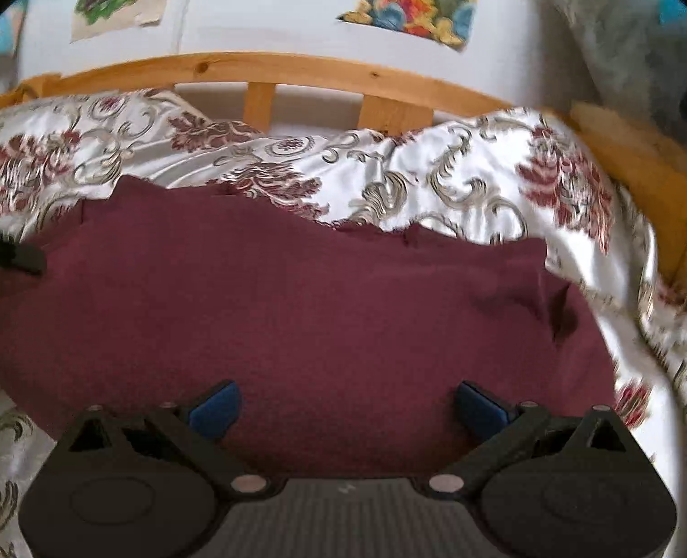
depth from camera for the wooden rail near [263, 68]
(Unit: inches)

18.0 in

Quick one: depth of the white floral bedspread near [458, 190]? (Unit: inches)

13.2 in

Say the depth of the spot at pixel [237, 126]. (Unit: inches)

18.3 in

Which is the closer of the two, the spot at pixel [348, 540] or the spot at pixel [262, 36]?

The spot at pixel [348, 540]

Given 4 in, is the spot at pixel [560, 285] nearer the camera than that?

No

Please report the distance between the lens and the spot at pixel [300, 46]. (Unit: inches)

19.4 in

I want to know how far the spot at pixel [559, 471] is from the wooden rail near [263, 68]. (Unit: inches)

23.0 in

